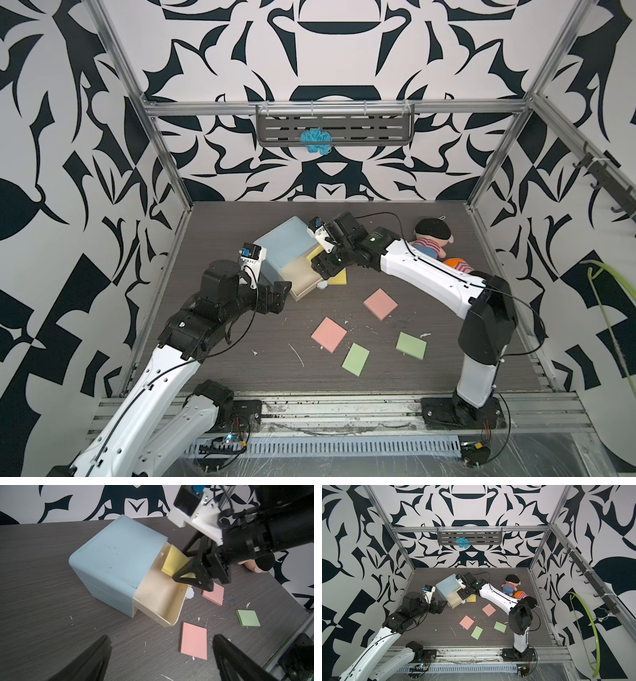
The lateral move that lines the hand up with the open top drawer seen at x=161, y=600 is 0.4cm right.
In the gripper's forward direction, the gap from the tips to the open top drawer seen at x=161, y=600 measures 14.9cm.
